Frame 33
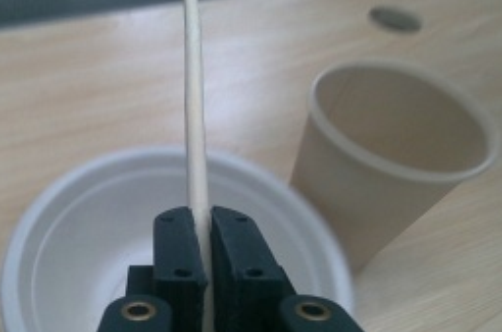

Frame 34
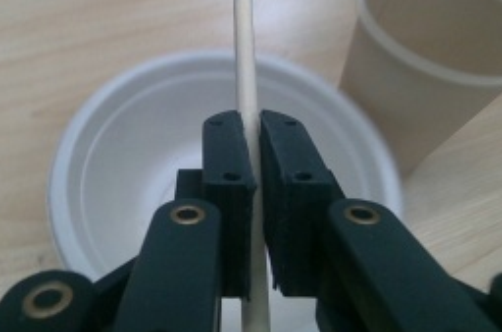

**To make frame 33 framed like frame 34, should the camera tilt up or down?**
down

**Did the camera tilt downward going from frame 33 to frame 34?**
yes

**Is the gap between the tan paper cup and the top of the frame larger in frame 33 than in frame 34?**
yes

